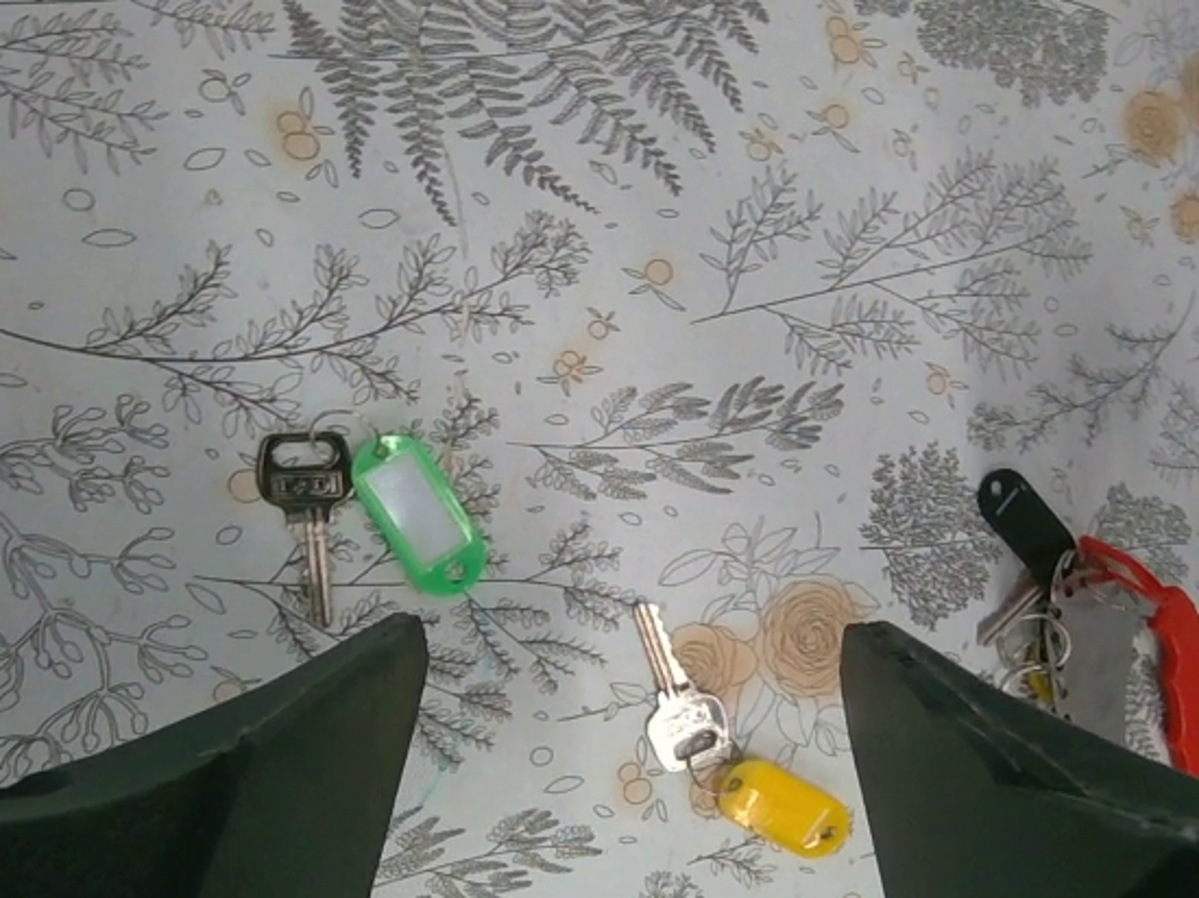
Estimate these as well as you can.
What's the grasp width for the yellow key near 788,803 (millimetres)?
about 22 millimetres

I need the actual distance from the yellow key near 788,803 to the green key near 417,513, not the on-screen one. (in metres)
about 0.144 metres

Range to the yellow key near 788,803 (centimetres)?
about 26.6 centimetres

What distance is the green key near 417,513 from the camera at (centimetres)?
about 23.3 centimetres

